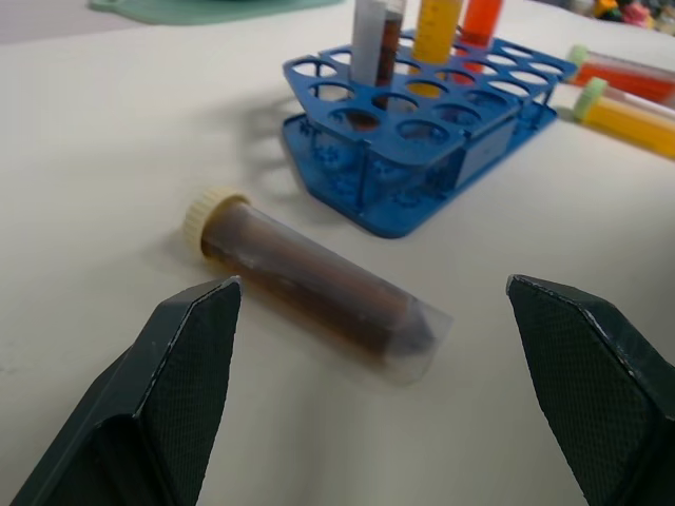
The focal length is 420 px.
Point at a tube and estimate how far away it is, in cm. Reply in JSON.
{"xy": [369, 315], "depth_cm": 15.7}
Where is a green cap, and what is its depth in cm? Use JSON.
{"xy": [594, 90], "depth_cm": 35.1}
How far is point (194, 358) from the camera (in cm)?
7.2
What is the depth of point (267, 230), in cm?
18.2
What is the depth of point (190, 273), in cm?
19.2
